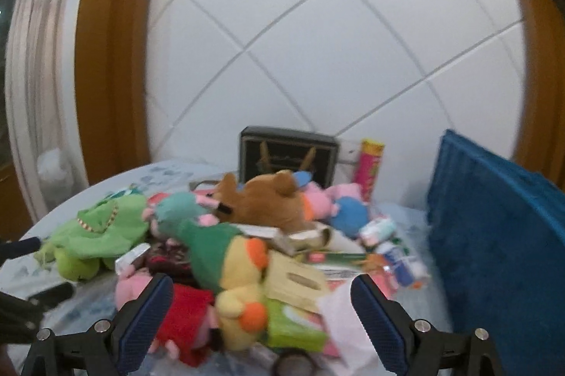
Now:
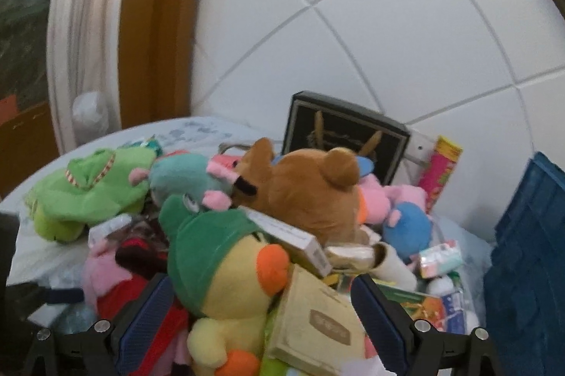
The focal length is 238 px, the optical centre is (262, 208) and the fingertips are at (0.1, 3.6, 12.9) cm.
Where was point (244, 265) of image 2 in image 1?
[240, 251]
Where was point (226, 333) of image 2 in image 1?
[239, 295]
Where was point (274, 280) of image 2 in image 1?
[260, 259]
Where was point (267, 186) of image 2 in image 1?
[239, 205]
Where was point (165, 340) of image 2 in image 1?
[200, 313]
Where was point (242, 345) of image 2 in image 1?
[251, 300]
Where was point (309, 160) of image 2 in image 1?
[263, 182]
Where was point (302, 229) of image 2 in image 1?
[268, 226]
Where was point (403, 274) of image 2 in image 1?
[349, 246]
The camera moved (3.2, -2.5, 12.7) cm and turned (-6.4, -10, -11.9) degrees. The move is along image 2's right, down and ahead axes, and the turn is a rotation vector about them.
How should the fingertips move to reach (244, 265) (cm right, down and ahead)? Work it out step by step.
Match in image 1: (240, 251)
Lens distortion: small
Without the rotation = (240, 251) rotated by (6.4, 10, 11.9) degrees = (276, 223)
Shift in y = 223 - 265 = -42 px
Pixels from centre = 223 - 208 = 15 px
Depth = (focal length · move down - pixels from centre · move ahead) / shift = (238 · (-2.5) - 15 · 12.7) / (-42) = (-595 - 190.5) / (-42) = -785.5 / (-42) = 18.7 cm
Right of the camera = (x - centre x) · depth / focal length = (244 - 262) · 18.7 / 238 = -1.4 cm
Down from the camera = (y - centre y) · depth / focal length = (265 - 208) · 18.7 / 238 = 4.5 cm
From the fingertips = (right, down, depth) - fingertips = (-1.4, 4.5, 18.7) - (0.1, 3.6, 12.9) = (-1.5, 0.9, 5.8) cm
Between the fingers? no
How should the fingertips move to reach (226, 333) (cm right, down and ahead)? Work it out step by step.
Match in image 1: (239, 295)
Lens distortion: too large to triangulate
Depth by eye ≈ 16.6 cm
Right of the camera ≈ -2.8 cm
Down from the camera ≈ 9.7 cm
From the fingertips = (right, down, depth) - fingertips = (-2.8, 9.7, 16.6) - (0.1, 3.6, 12.9) = (-2.9, 6.1, 3.7) cm
Between the fingers? no
